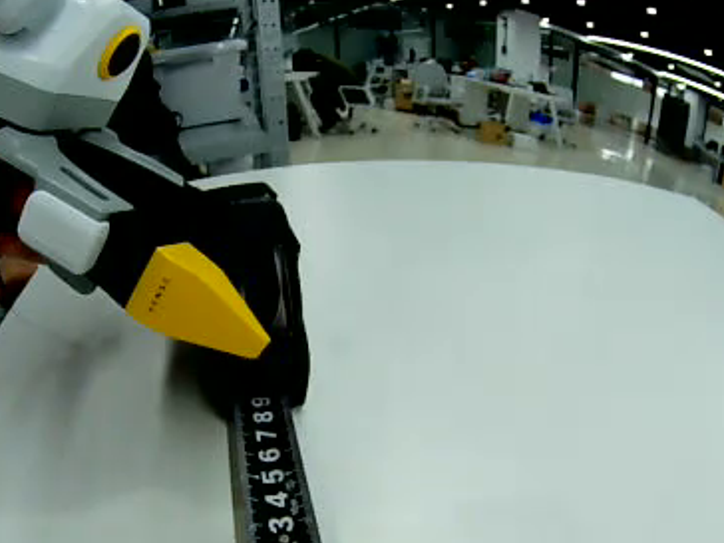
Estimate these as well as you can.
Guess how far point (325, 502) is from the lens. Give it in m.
0.138 m
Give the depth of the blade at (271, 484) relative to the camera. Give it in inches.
5.0 in
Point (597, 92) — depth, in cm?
470.2 cm
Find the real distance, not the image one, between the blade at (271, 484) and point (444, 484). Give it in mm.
67 mm
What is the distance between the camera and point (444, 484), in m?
0.146 m
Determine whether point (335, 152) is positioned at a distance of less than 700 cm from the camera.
yes
